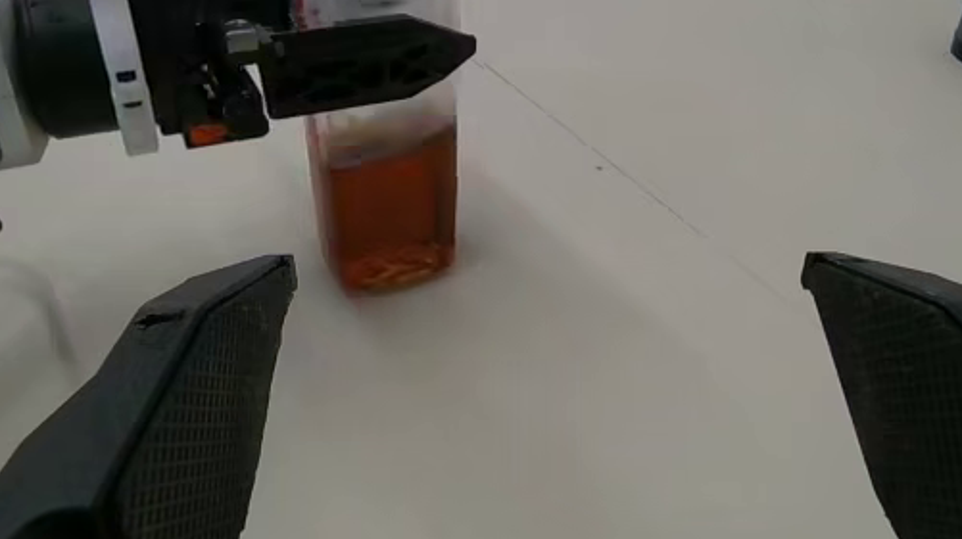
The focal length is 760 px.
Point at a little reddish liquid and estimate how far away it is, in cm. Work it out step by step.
Location: (388, 198)
Opposite edges: (318, 208), (456, 206)
Size in pixels = √((456 - 318)² + (208 - 206)²) = 138 px
True size ≈ 5.5 cm
Distance from the camera = focal length · true size / size in pixels = 760 · 5.5 / 138 = 30.3 cm
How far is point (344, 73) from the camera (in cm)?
23.5
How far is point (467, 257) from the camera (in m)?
0.33
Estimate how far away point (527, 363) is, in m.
0.28
